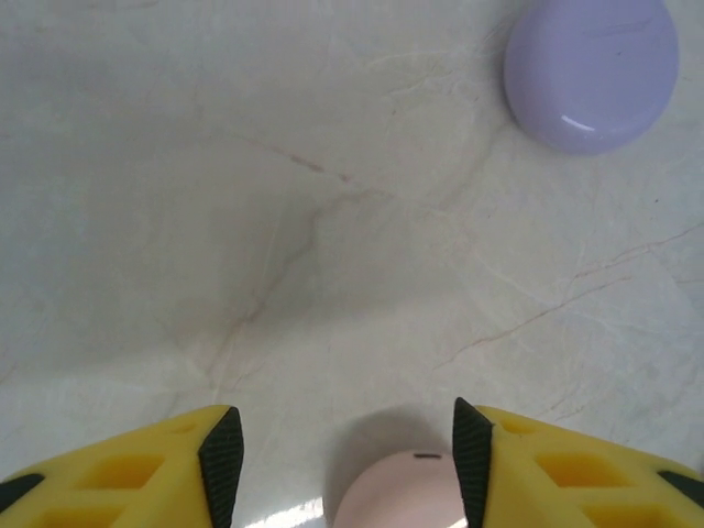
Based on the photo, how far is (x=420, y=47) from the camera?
12.6 centimetres

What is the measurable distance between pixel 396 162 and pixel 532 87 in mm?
43

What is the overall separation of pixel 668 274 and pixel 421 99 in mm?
104

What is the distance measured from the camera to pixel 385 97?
125 millimetres

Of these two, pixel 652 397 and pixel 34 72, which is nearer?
pixel 34 72

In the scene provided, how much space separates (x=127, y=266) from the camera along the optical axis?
11.6 cm

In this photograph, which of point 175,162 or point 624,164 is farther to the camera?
point 624,164

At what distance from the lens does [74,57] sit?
4.34 inches

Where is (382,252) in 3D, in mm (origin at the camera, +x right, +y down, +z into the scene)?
(11, -4, 129)

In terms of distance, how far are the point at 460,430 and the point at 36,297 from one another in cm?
11.1

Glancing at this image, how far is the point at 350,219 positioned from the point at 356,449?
70 millimetres

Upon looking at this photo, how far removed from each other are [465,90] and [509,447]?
10.2 centimetres

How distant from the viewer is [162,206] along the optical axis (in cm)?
11.7

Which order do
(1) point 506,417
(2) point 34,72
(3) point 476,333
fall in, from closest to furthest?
(1) point 506,417, (2) point 34,72, (3) point 476,333

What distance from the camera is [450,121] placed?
0.424ft

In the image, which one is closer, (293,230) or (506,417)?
(506,417)

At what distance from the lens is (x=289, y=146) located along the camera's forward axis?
4.79 inches

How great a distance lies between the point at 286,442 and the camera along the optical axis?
0.420 feet

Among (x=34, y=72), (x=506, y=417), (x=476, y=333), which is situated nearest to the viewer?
(x=506, y=417)

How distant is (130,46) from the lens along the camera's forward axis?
11.2 cm

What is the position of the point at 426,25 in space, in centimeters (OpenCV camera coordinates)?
(2.4, -7.0, 12.6)

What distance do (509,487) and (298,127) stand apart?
0.100 meters

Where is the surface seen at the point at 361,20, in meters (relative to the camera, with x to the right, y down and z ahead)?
(0.004, -0.070, 0.122)
